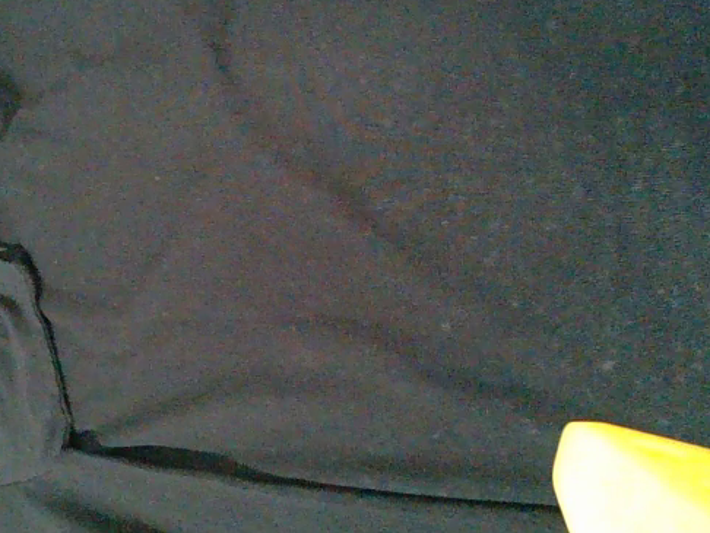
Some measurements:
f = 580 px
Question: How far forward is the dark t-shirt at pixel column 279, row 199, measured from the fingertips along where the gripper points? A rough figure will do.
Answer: 6 in in the pointing direction.

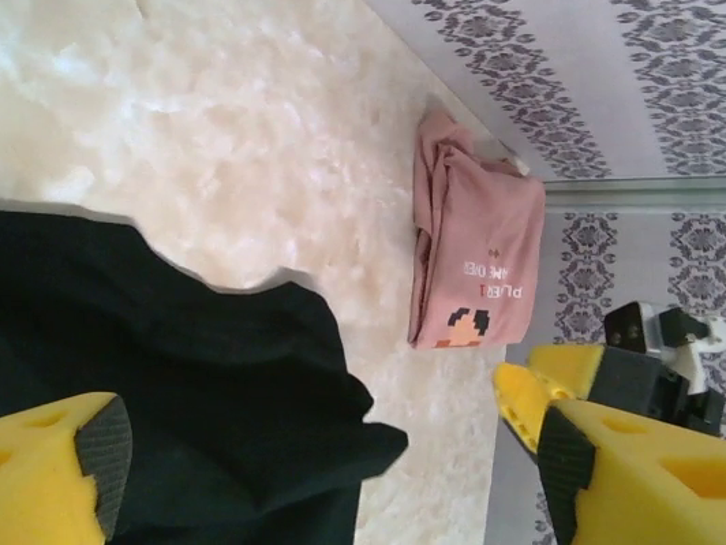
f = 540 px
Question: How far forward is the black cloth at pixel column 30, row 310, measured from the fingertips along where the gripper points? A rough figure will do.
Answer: 5 in in the pointing direction.

